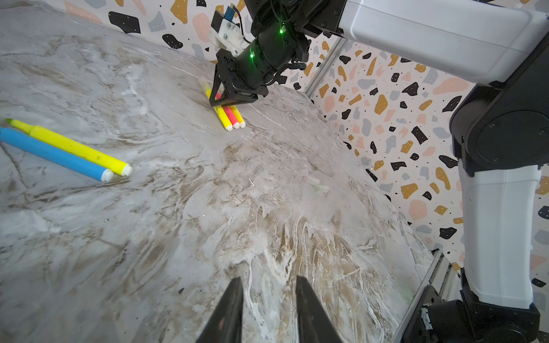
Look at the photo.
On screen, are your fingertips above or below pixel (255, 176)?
below

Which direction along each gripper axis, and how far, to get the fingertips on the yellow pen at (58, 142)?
left 23.8cm; up 2.7cm; forward 15.4cm

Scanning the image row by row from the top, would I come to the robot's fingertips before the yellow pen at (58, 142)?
no

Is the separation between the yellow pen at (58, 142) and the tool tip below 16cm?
no

